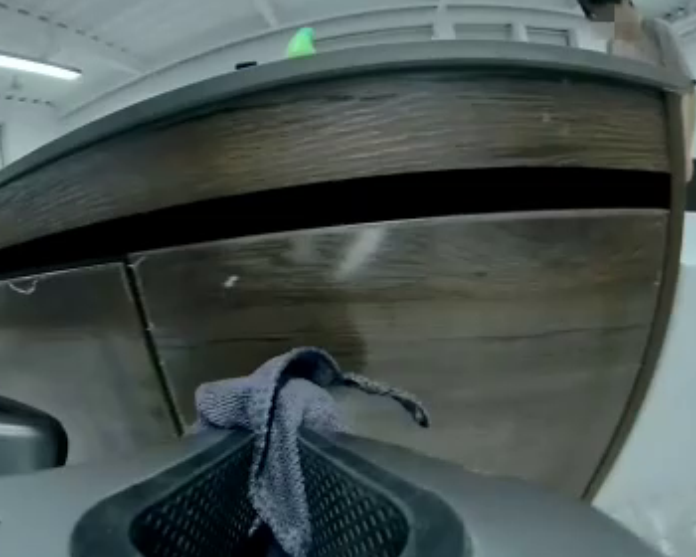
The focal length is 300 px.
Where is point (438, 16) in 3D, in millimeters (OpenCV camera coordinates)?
(1202, -2960, 2885)

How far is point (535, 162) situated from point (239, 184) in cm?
16.0

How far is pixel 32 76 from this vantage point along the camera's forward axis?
6.481ft

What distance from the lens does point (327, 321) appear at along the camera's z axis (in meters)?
0.179

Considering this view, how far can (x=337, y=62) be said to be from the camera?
137 millimetres

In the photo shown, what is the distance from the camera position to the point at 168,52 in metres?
2.822

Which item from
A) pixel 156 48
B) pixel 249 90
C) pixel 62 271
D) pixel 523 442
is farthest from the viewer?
pixel 156 48

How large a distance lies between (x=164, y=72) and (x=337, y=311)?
4575 millimetres

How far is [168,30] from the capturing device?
242.0 centimetres

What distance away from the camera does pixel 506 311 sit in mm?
179

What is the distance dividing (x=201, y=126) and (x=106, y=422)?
279 mm

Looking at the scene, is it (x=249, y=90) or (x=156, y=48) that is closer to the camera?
(x=249, y=90)

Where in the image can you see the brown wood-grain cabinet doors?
[410,309]

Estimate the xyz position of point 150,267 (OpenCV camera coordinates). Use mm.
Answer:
(-128, -7, 169)

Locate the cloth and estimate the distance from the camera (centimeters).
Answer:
(279, 438), 9.2 centimeters

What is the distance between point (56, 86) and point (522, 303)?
5.277m

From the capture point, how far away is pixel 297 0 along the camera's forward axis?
2.547 metres

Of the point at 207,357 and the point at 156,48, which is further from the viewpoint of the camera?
the point at 156,48

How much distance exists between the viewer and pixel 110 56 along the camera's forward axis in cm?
227.5
